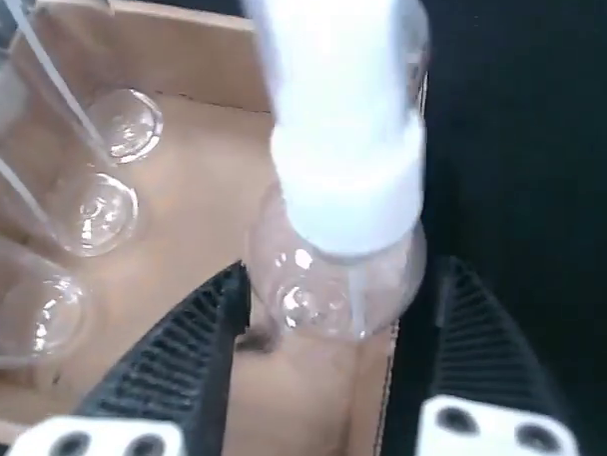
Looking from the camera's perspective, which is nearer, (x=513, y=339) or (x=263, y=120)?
(x=513, y=339)

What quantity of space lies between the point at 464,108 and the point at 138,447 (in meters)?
0.20

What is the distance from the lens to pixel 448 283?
11.4 centimetres

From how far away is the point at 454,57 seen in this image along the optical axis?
22.7 cm

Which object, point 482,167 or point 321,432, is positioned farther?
point 482,167

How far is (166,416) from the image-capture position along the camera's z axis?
79 mm

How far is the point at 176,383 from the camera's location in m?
0.09

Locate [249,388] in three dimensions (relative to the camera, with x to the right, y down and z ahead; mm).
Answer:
(-21, 62, 176)

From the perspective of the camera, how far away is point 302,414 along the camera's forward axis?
0.17 meters

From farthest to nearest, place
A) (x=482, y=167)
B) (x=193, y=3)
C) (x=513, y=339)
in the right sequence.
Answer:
1. (x=193, y=3)
2. (x=482, y=167)
3. (x=513, y=339)

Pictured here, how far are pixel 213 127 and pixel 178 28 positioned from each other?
0.05 m

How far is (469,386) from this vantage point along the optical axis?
0.271ft

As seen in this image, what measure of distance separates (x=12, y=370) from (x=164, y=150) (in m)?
0.11

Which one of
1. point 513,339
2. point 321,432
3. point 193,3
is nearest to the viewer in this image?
point 513,339

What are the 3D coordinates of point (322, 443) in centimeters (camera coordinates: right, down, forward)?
(0.7, 7.9, 16.9)

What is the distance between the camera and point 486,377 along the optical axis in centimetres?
8.4

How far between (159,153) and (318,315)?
131 mm

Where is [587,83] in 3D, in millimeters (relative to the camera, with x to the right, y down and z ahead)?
(136, -69, 217)

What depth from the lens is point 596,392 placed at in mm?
172

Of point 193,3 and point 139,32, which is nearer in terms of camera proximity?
point 139,32

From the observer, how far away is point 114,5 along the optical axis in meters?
0.17

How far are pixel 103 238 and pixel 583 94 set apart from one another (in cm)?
23.0
